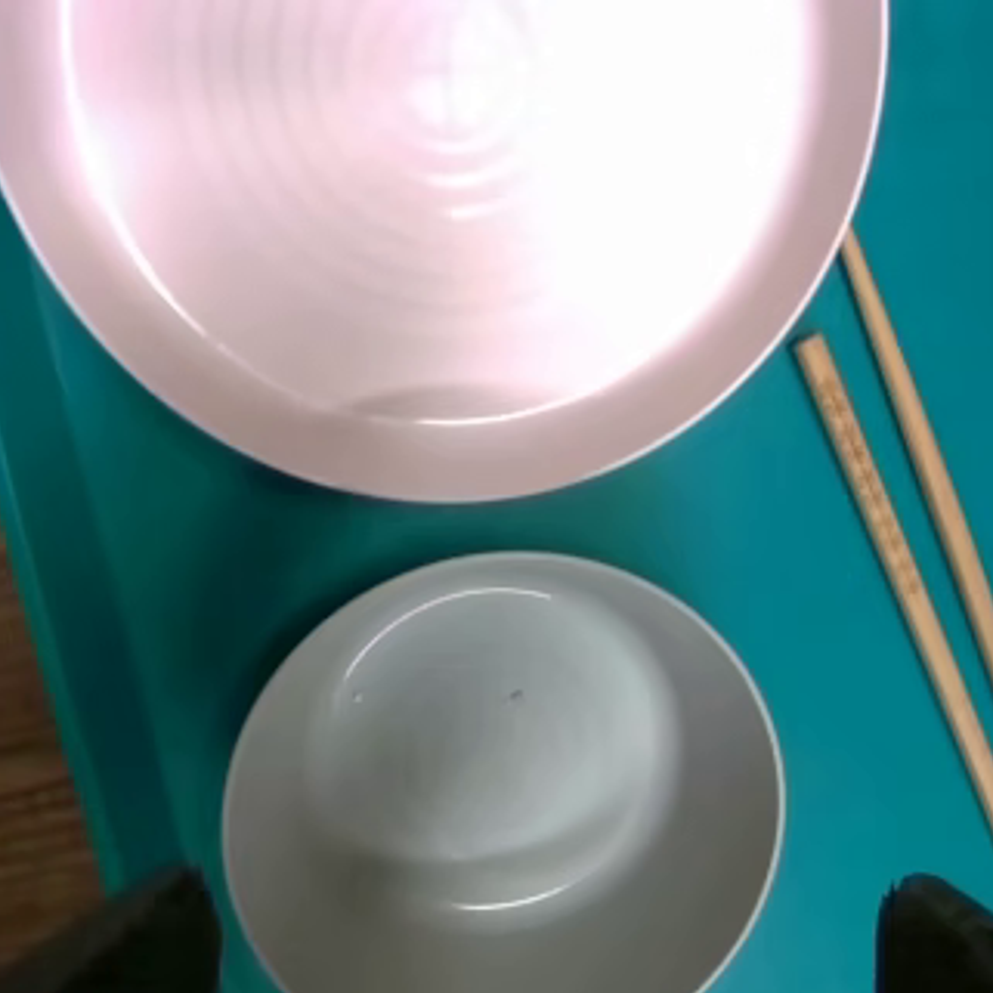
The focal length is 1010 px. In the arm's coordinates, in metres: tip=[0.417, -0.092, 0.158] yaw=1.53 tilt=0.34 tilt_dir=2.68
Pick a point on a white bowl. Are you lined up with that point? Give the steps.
White bowl: pixel (505, 805)
Spot straight below the gripper: (462, 611)
Offset right in the image ~ 0.011 m
Offset up in the image ~ -0.052 m
Image right, in the arm's axes = (cos(yaw), sin(yaw)) = (cos(1.53), sin(1.53)) = (0.041, 0.999)
Image up, in the arm's axes = (-sin(yaw), cos(yaw)) = (-0.999, 0.041)
Move = offset right * image right + offset up * image up = 0.011 * (0.041, 0.999) + (-0.052) * (-0.999, 0.041) = (0.052, 0.009) m
Goal = tip + move = (0.417, -0.092) + (0.052, 0.009) = (0.469, -0.083) m
Distance to move = sqrt(0.052**2 + 0.009**2) = 0.053 m
Lined up (within 0.02 m)? 0.053 >= 0.02, so no
